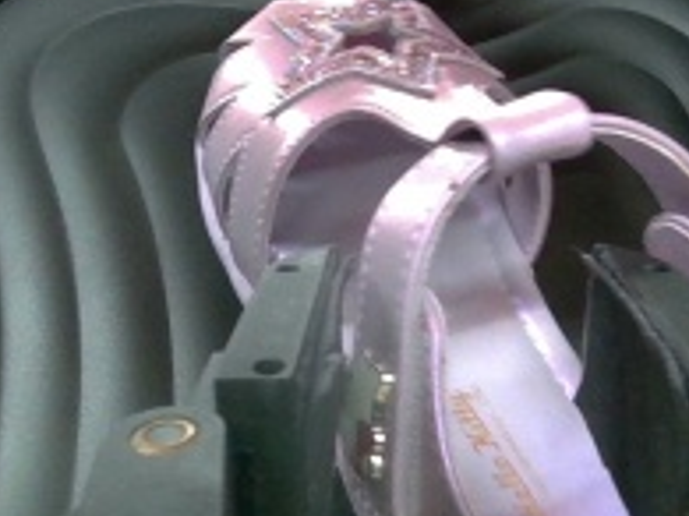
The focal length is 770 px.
### Please tell me the depth of the spot at [496, 401] as seen from the camera. A rough figure will do.
0.12 meters

### Is the spot at [139, 210] nearer to the point the photo was taken from than the spot at [365, 47]? Reply YES or NO.
NO

### What's the camera depth reading for the spot at [114, 196]? A rough figure will do.
0.20 meters

### Distance of the spot at [136, 277] from the lens? A rough figure will do.
0.18 meters

### What depth does the camera see the spot at [266, 72] at? A rough figure will do.
0.17 meters

